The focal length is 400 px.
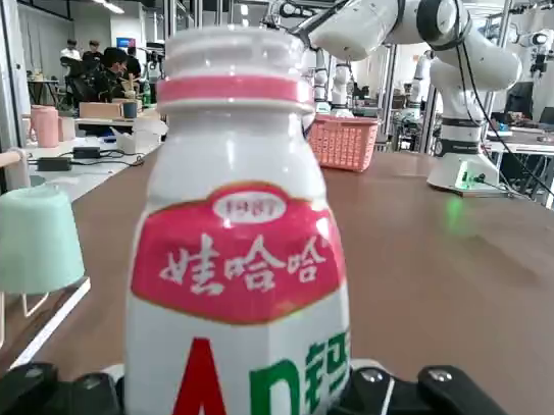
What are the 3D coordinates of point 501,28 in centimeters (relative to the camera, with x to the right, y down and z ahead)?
(133.7, -107.1, 232.2)

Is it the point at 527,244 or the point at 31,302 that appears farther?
the point at 527,244

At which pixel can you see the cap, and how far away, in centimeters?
[234, 50], 8.8 centimeters

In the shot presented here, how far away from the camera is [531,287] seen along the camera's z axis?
58.8 centimetres

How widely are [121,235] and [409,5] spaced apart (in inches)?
28.54

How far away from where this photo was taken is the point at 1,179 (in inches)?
23.29

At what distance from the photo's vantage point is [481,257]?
0.689 m

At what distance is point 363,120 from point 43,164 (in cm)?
100.0

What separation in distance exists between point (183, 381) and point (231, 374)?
0.035ft

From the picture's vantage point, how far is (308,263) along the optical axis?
0.088 metres

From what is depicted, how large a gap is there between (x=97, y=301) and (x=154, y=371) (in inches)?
18.06

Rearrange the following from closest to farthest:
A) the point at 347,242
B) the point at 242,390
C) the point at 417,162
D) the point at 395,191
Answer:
the point at 242,390 → the point at 347,242 → the point at 395,191 → the point at 417,162

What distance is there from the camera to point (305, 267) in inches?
3.44

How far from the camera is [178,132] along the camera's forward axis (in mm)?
92

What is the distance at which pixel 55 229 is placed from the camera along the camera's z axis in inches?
14.11

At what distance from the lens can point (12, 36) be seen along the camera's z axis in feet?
1.918

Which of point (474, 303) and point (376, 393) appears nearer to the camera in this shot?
point (376, 393)

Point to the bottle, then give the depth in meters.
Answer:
(238,262), 0.081 meters

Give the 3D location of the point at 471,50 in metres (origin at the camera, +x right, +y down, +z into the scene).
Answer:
(0.486, -0.392, 0.974)
